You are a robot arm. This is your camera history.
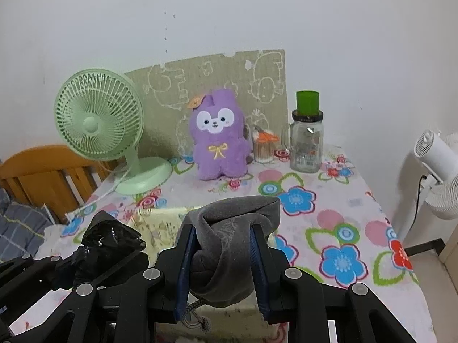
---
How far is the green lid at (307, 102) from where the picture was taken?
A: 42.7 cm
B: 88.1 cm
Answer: A
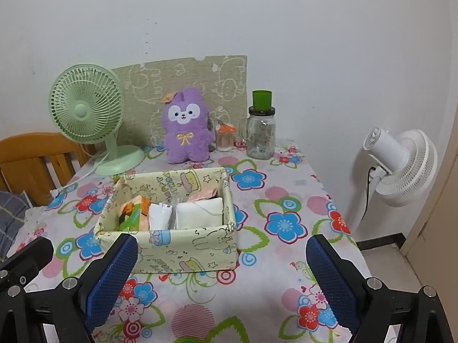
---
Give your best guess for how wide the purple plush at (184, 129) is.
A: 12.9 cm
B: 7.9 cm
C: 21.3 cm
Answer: A
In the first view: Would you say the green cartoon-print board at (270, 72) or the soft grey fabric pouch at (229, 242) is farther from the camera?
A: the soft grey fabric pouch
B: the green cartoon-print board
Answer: B
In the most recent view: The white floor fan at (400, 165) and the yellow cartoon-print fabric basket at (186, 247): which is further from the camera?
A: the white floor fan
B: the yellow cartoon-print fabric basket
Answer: A
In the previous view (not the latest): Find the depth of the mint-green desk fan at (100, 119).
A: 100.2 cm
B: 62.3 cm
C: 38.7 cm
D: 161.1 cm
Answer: C
